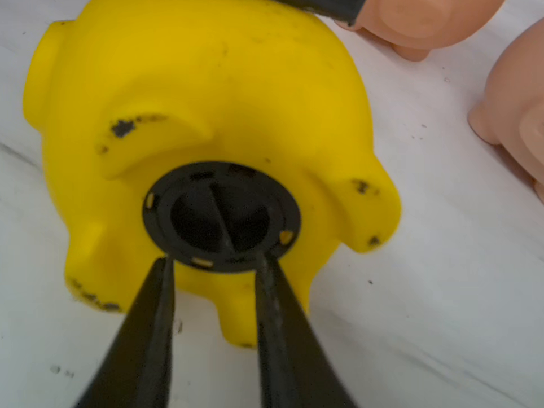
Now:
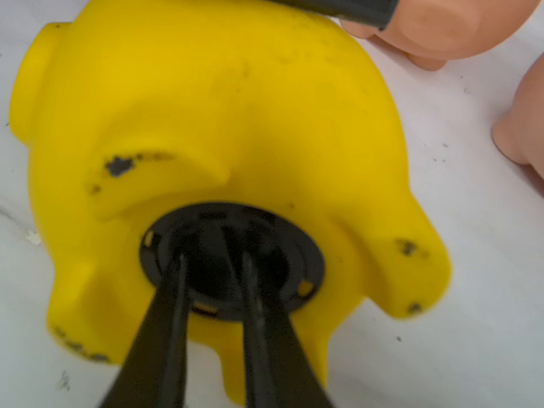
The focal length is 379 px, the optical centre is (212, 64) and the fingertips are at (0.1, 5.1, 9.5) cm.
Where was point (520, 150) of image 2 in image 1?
[491, 131]
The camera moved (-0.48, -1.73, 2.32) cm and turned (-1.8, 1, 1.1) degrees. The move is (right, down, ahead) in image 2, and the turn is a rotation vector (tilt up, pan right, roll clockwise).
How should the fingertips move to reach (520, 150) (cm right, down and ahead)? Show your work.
In image 1: (491, 131)
Lens distortion: small
Without the rotation = (491, 131) rotated by (1.8, -1, -1.1) degrees = (481, 113)
Shift in x = 481 - 520 = -39 px
Pixels from centre = 481 - 212 = 269 px
Depth = (focal length * move right - pixels from centre * move ahead) / shift = (379 * (-0.48) - 269 * 2.32) / (-39) = (-181.92 - 624.08) / (-39) = -806 / (-39) = 20.7 cm
Right of the camera ~ 16.8 cm
Down from the camera ~ 4.4 cm
From the fingertips = (right, down, depth) - fingertips = (16.8, 4.4, 20.7) - (0.1, 5.1, 9.5) = (16.7, -0.7, 11.2) cm
Is that point where the fingertips would close? no
